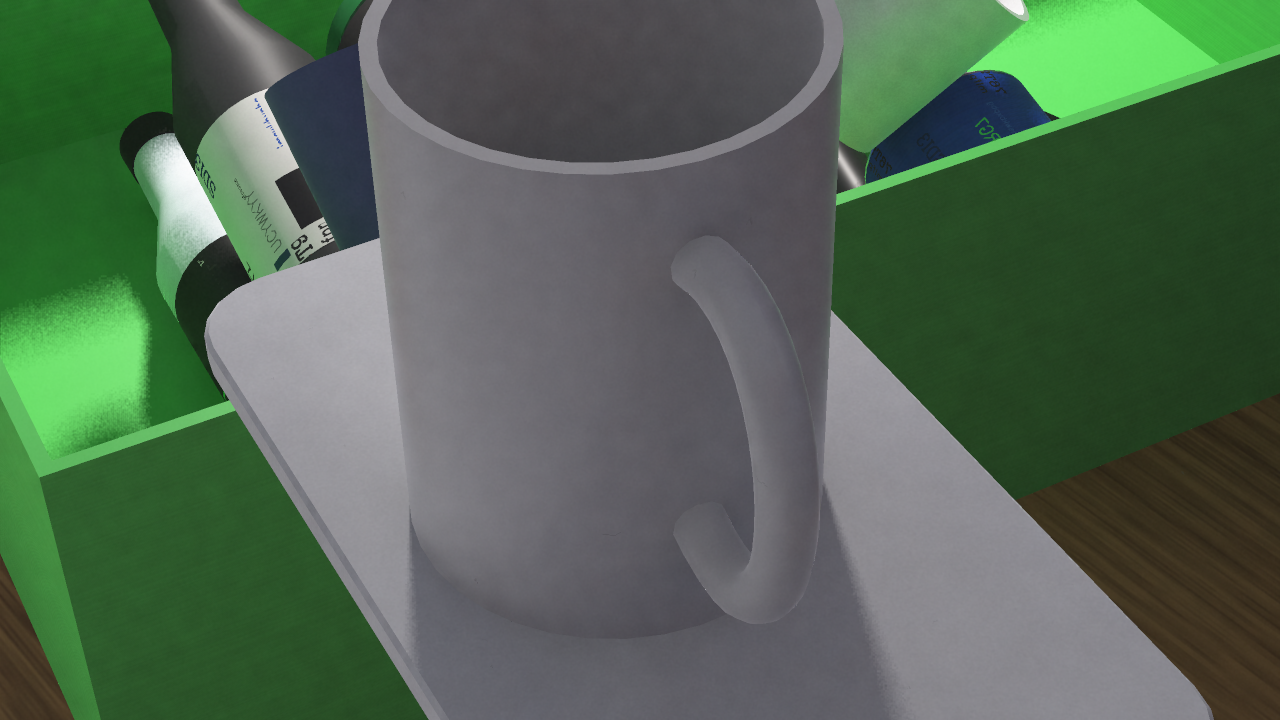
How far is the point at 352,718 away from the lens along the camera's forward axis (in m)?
0.77

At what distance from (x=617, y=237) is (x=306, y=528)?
37.8 centimetres

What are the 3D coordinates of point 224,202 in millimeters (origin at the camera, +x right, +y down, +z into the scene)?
(-149, -56, 836)

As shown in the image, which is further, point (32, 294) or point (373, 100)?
point (32, 294)

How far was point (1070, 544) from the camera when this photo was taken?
33.92 inches

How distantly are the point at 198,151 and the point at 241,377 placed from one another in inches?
15.70

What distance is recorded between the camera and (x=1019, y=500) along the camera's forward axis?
2.885ft

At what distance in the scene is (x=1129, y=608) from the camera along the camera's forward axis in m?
0.84

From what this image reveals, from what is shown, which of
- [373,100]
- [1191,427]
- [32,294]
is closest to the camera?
[373,100]

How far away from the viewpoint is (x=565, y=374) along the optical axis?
0.37 m

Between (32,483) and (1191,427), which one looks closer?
(32,483)

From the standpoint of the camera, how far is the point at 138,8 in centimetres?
103.7

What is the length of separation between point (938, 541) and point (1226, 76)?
0.41 m

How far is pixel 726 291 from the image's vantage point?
1.134 ft

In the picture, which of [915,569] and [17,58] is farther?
[17,58]

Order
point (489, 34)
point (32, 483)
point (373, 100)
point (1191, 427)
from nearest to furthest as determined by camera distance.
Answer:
point (373, 100), point (489, 34), point (32, 483), point (1191, 427)

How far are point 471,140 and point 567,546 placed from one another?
0.08 metres

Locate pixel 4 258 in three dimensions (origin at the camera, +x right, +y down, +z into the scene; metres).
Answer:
(-0.271, -0.043, 0.997)

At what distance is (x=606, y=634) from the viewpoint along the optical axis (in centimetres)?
41.1

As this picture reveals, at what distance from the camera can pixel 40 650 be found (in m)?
0.83

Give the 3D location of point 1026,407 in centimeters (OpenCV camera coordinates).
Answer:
(14.1, 1.7, 84.9)

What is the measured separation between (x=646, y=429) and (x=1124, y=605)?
49.6cm

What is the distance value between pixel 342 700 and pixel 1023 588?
0.39 m
